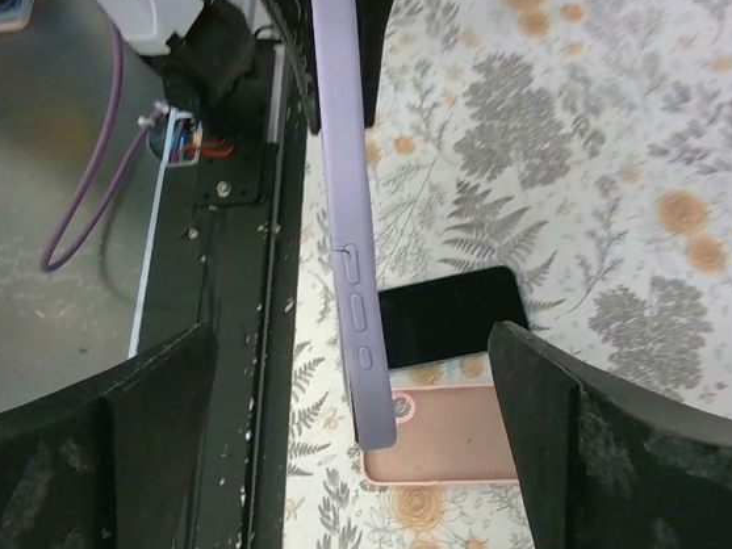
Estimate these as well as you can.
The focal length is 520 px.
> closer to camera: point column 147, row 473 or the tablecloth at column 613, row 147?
point column 147, row 473
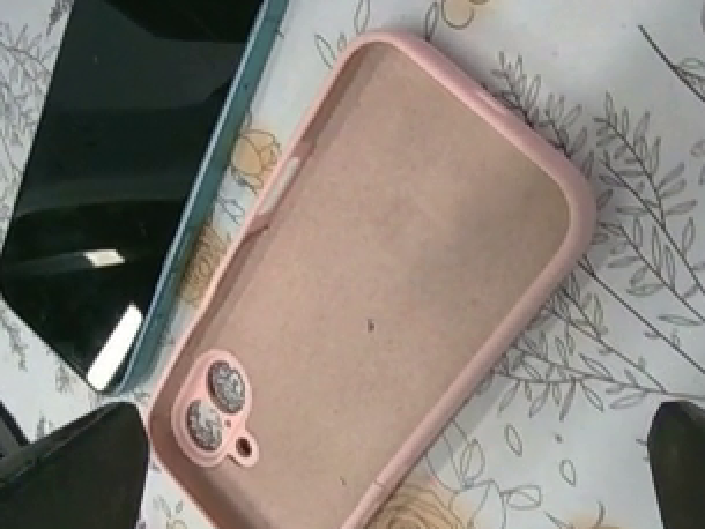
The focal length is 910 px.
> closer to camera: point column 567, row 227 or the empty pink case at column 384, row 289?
point column 567, row 227
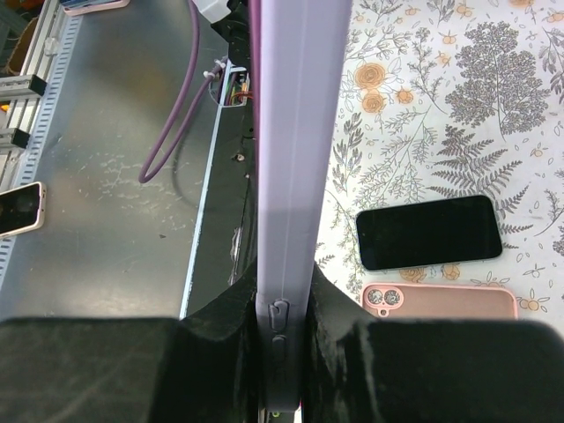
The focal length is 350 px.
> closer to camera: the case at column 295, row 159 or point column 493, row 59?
the case at column 295, row 159
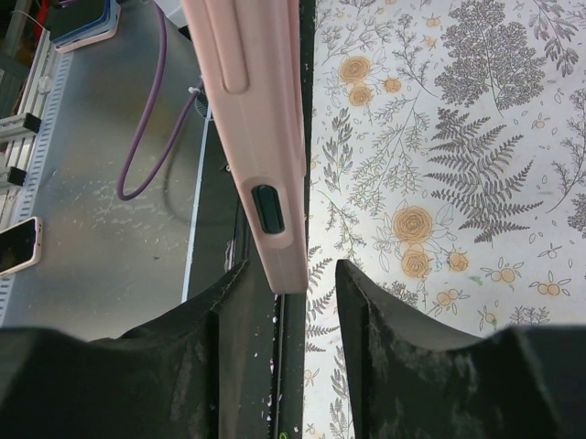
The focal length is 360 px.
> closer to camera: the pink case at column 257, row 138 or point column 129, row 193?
the pink case at column 257, row 138
